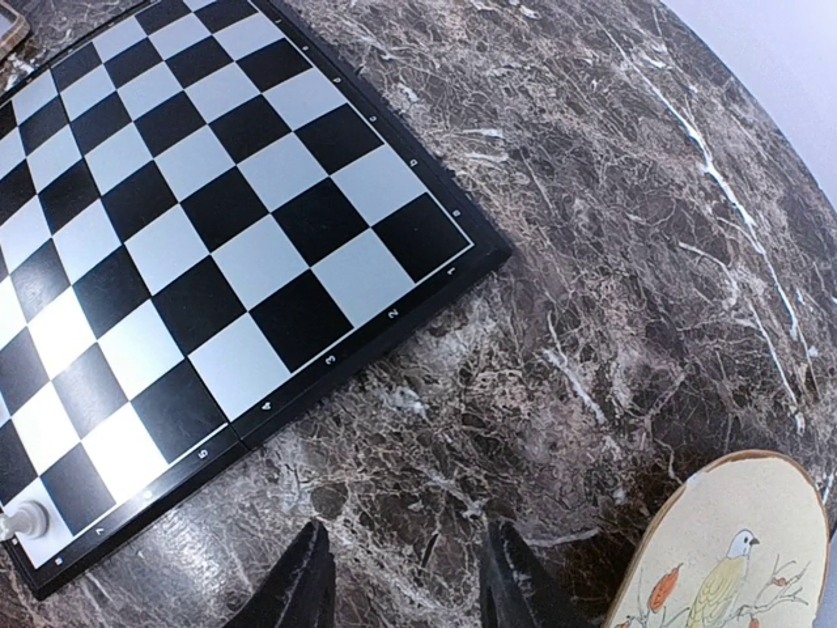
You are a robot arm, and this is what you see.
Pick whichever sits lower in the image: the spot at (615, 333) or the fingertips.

the fingertips

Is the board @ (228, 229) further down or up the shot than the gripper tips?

up

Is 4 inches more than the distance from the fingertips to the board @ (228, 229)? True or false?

false

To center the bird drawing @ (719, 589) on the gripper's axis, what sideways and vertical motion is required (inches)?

right: 7.0 / down: 5.1

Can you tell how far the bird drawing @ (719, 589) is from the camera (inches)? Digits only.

7.0

